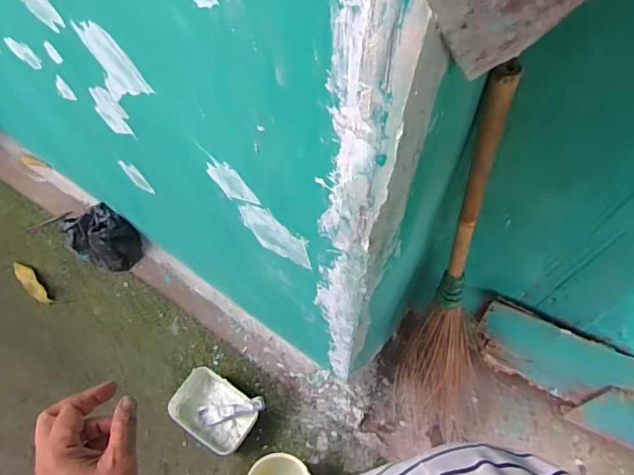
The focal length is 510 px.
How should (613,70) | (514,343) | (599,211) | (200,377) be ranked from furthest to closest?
1. (200,377)
2. (514,343)
3. (599,211)
4. (613,70)

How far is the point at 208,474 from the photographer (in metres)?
1.329

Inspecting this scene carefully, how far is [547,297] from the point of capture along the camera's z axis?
1.008 meters

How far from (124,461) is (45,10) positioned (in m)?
0.577

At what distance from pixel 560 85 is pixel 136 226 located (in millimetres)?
1242

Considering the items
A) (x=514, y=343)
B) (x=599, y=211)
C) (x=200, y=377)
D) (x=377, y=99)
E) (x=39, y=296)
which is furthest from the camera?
(x=39, y=296)

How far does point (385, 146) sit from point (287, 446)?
1.116 metres

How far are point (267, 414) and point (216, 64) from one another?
109.3 cm

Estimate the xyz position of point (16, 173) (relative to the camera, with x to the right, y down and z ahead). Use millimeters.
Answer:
(-1000, -214, 1704)

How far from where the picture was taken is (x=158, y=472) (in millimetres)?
1336

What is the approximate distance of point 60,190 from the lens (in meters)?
1.707

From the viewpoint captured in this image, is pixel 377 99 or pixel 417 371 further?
pixel 417 371

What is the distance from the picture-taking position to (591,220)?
76.1 cm

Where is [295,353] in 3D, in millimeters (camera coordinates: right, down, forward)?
(-61, 323, 1427)

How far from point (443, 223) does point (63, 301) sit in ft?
3.751

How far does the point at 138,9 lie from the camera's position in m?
0.506

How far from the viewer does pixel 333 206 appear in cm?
56.1

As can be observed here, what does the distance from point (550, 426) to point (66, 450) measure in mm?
1327

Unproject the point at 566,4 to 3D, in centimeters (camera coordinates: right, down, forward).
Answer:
(17.1, -15.9, 35.0)

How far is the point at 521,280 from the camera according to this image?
102.9 centimetres

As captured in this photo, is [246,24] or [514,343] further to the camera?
[514,343]

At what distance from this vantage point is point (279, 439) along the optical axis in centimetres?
134.4

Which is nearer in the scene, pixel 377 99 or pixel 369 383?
pixel 377 99
